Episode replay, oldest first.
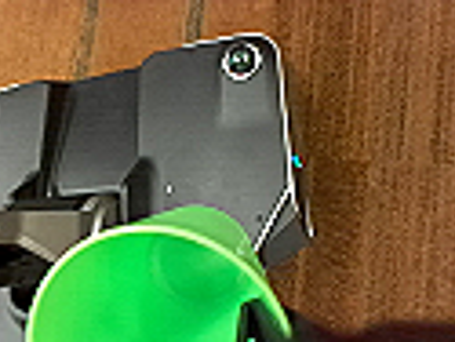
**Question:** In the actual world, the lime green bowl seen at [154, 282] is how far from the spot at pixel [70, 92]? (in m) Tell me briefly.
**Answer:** Just about 0.532 metres.

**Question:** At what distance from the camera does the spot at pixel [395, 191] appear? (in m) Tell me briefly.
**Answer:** 0.668 metres, roughly.

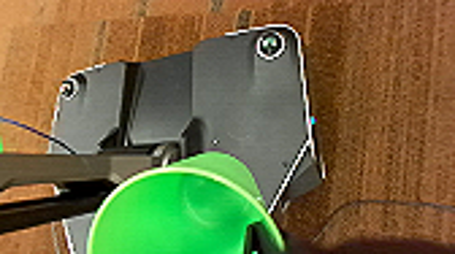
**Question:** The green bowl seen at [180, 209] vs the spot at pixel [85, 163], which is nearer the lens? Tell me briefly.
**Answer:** The nearer one is the green bowl seen at [180, 209].

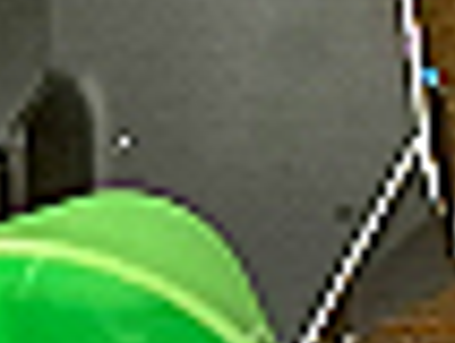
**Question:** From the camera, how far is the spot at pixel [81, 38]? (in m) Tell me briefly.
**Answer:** The camera is 0.486 metres from the spot at pixel [81, 38].

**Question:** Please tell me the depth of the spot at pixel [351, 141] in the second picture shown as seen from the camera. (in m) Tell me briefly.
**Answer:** 0.654 metres from the camera.

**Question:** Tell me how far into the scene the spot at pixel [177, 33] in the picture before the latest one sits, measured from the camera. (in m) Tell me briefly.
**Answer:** Roughly 0.884 metres.

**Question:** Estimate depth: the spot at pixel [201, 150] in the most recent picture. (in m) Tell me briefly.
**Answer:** Somewhere near 0.455 metres.

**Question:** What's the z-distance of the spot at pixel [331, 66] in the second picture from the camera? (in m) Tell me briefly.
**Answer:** Estimated at 0.690 metres.

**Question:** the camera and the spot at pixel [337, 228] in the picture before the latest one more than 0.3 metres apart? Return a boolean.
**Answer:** True

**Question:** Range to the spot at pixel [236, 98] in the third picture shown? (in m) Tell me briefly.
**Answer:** About 0.456 metres from the camera.

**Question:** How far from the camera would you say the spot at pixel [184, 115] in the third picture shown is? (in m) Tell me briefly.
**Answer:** Its depth is about 0.461 metres.

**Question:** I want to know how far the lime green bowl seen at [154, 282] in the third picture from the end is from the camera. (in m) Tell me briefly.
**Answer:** Approximately 0.176 metres.

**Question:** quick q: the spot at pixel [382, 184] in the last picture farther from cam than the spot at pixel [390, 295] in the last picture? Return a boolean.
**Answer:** False

